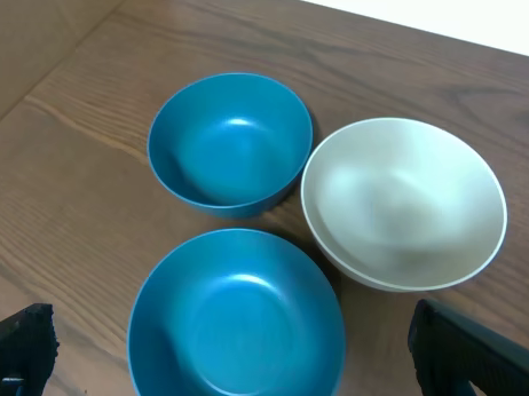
**Question:** Which direction, right or left, do you sweep the white cup to get it closer to the gripper, as the camera sees it?
**Answer:** Left.

**Question:** If this photo were printed on thin paper and viewed from the back against a light, which side would the white cup be on, right or left?
**Answer:** Left.

